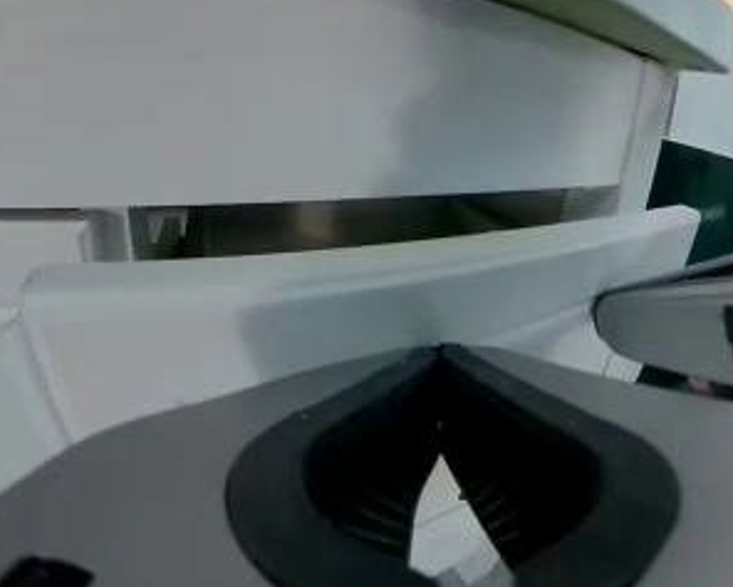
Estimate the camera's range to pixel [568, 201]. 0.250 m
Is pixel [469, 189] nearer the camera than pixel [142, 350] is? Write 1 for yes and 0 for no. 0
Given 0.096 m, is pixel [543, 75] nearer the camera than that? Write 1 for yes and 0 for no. 0
